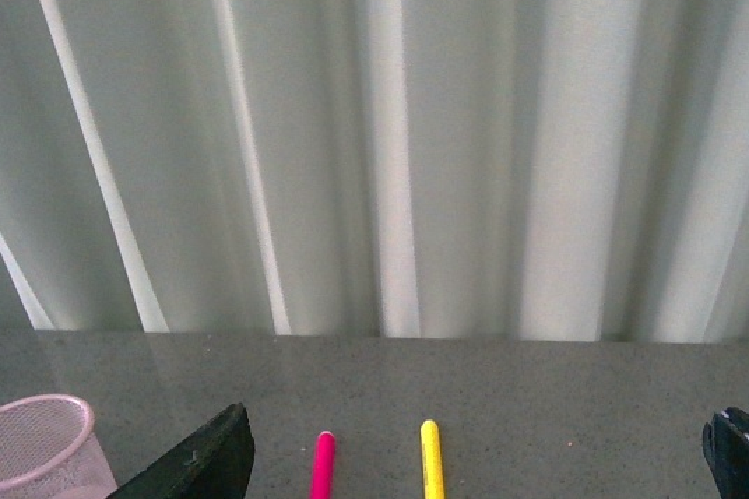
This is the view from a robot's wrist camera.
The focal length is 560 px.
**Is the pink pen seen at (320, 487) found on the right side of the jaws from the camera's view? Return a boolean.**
false

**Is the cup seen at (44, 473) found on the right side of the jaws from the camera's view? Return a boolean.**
false

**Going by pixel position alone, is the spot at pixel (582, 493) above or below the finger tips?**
The spot at pixel (582, 493) appears below the finger tips in the frame.

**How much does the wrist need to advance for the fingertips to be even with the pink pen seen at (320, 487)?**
That'd be 233 mm.

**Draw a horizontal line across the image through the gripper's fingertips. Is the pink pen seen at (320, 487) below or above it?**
In the image, the pink pen seen at (320, 487) is below the gripper's fingertips.

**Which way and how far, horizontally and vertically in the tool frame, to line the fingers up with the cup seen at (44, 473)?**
It's 237 mm to the left and 186 mm down.

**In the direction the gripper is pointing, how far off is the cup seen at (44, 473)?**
157 mm along the approach axis.

